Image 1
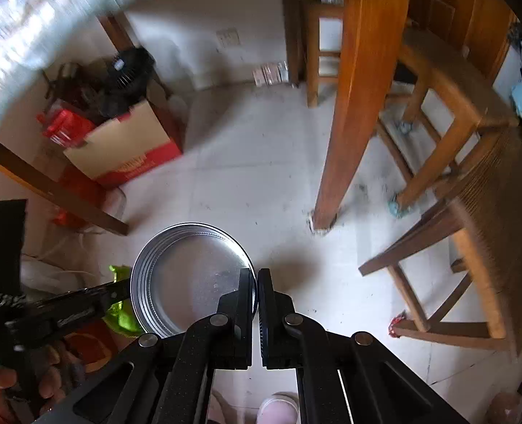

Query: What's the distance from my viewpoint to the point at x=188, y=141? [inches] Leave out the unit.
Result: 31.9
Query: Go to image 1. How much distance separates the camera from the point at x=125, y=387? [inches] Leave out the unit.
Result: 1.5
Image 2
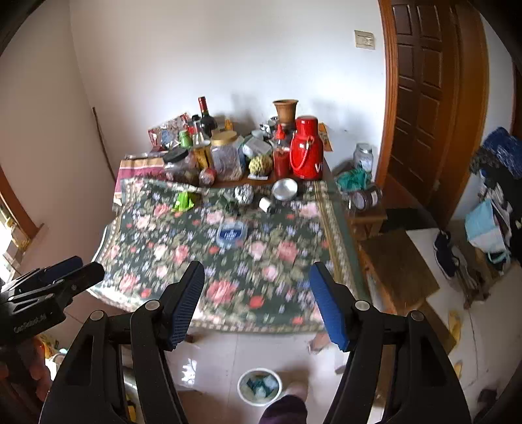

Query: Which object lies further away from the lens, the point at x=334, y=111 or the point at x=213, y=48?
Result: point at x=334, y=111
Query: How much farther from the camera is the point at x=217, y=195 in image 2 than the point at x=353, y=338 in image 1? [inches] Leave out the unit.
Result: 21.9
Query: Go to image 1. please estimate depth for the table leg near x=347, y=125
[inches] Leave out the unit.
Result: 9.4
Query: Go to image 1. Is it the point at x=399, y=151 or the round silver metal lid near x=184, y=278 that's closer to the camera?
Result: round silver metal lid near x=184, y=278
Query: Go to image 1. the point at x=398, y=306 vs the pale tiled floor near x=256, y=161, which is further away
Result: pale tiled floor near x=256, y=161
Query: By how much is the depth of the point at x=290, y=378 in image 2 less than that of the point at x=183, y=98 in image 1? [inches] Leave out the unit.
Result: 8.3
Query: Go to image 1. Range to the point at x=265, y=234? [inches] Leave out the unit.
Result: 25.1
